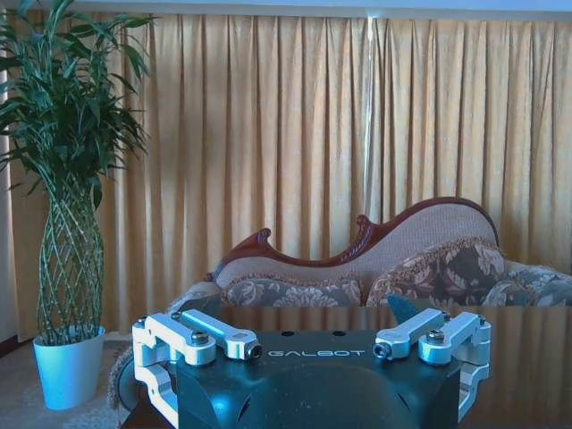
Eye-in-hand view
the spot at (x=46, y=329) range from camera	1.81 metres.
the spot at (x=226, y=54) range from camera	2.48 metres.
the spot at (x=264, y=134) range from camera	2.52 metres.
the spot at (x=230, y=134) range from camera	2.51 metres.
